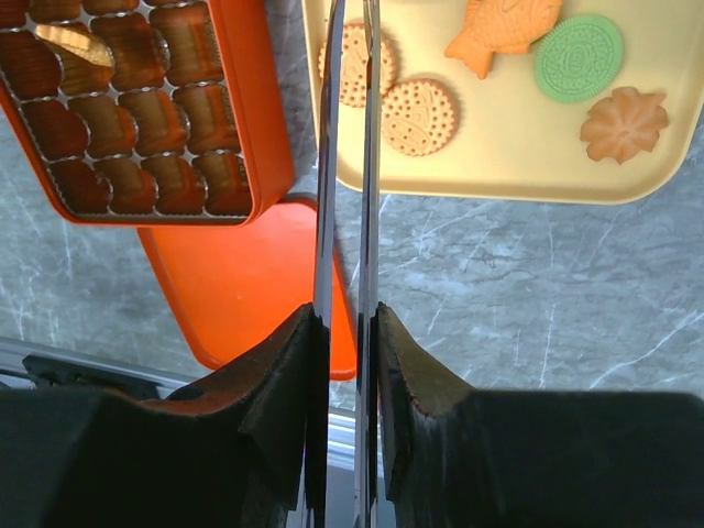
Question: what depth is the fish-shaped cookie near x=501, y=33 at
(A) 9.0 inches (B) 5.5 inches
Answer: A

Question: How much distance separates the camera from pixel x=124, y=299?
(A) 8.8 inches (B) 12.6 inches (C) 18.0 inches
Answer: C

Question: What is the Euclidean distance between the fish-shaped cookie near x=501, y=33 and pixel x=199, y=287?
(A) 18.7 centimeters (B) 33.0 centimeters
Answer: B

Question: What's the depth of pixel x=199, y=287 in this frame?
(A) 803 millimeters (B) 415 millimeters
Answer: B

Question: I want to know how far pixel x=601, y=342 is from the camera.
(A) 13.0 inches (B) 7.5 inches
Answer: A

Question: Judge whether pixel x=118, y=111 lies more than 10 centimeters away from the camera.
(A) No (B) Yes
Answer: B

